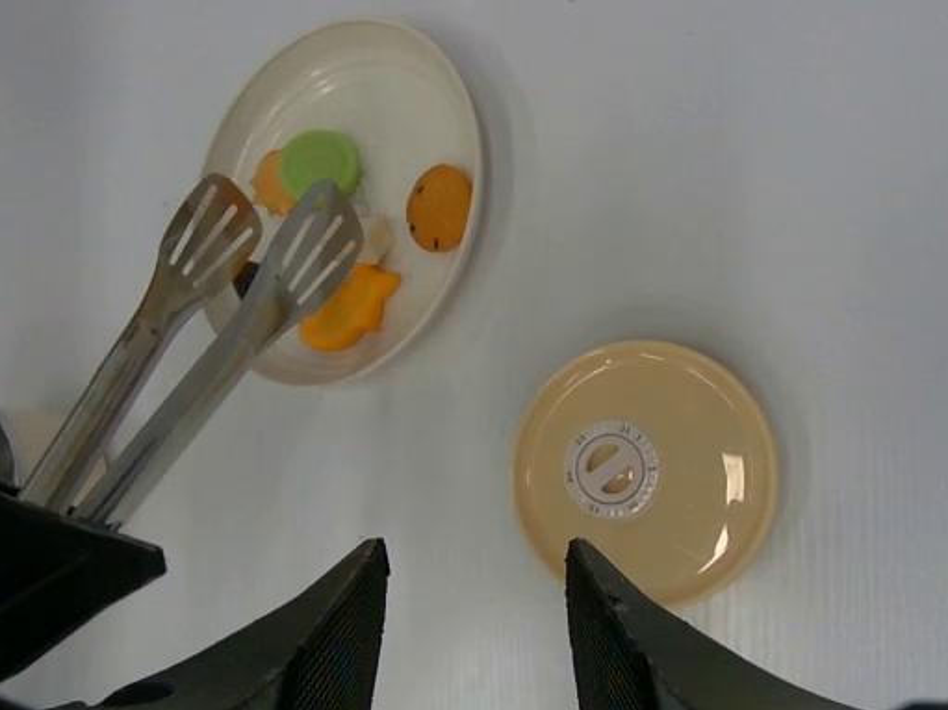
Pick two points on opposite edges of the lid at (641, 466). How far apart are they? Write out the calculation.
Real size ≈ 11.5 cm
Opposite edges: (518, 435), (775, 501)
Apparent size = sqrt((775 - 518)^2 + (501 - 435)^2) = 265 px
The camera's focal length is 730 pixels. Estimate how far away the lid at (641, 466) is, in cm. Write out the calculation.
Depth = focal length * real size / apparent size = 730 * 11.5 / 265 = 31.7 cm
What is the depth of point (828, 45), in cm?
29.1
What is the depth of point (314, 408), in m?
0.412
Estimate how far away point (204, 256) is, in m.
0.300
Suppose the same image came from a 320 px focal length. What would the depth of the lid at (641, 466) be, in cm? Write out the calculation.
Depth = focal length * real size / apparent size = 320 * 11.5 / 265 = 13.9 cm
